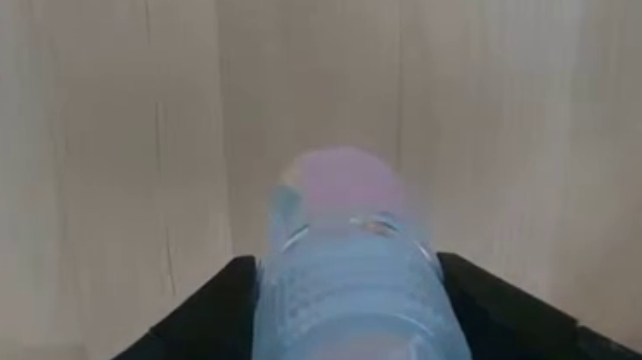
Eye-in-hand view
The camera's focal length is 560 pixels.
**For this photo, is the spot at [630, 170] or the spot at [386, 229] closer to the camera?
a: the spot at [630, 170] b: the spot at [386, 229]**
b: the spot at [386, 229]

**For this photo, is the spot at [256, 348] or the spot at [386, 102] closer to the camera?
a: the spot at [386, 102] b: the spot at [256, 348]**
b: the spot at [256, 348]

**Camera-to-spot at [263, 156] range?
a: 10.6 in b: 6.0 in**
b: 6.0 in

